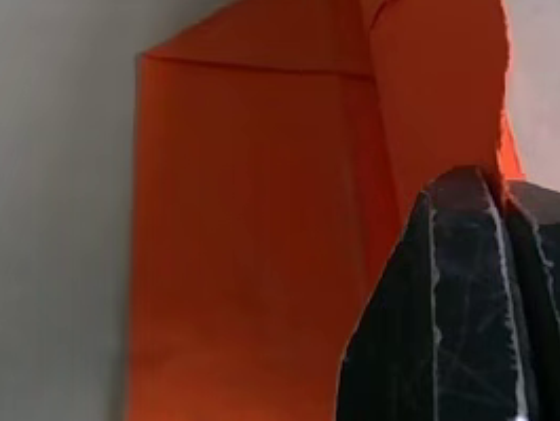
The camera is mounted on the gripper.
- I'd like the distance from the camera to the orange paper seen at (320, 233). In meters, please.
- It's 0.143 m away.
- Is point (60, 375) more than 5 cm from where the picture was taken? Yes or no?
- yes
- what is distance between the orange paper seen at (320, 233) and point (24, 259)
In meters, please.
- Just about 0.045 m.
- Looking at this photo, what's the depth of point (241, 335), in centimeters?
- That's 13.2 cm.
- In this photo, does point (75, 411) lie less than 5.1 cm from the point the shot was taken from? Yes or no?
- no
